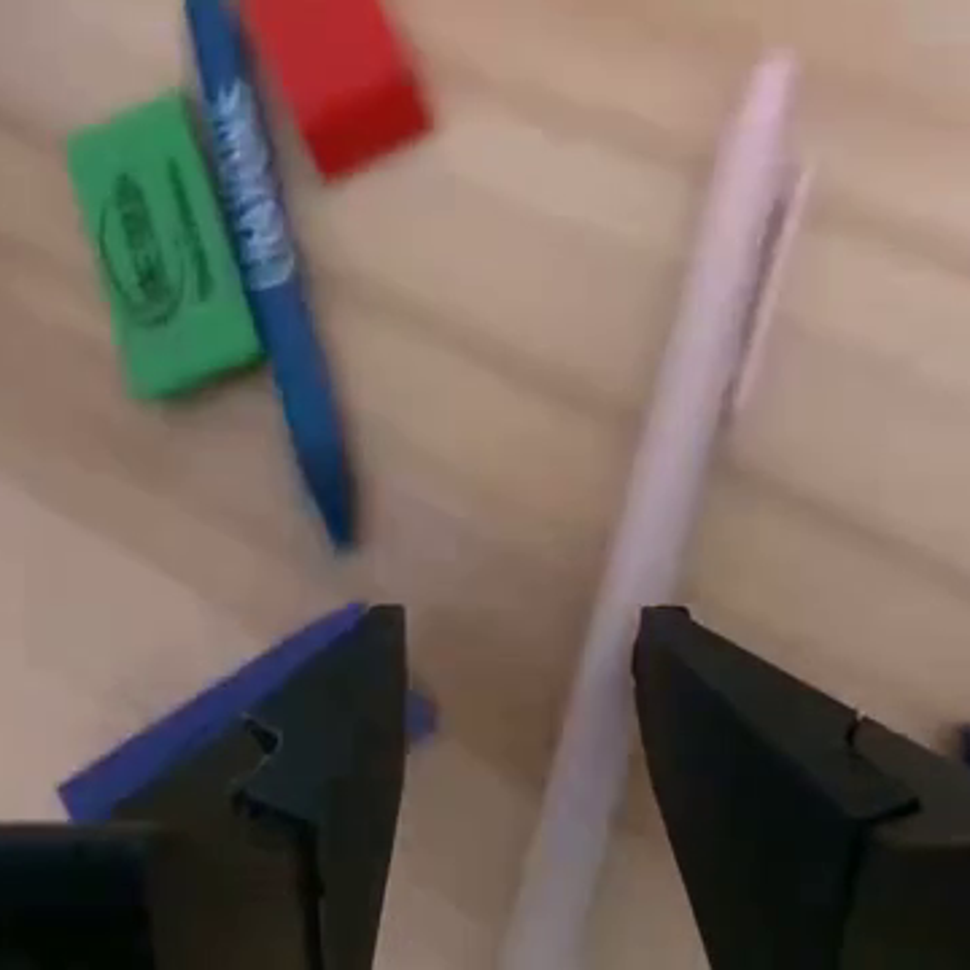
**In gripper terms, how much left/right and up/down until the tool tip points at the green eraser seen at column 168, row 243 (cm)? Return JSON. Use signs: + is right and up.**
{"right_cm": -5.2, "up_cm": 4.4}

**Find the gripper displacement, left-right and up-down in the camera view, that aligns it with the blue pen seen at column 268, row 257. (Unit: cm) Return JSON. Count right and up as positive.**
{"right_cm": -3.7, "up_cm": 4.3}

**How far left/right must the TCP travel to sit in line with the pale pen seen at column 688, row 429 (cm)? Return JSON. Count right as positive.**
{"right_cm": 2.3}

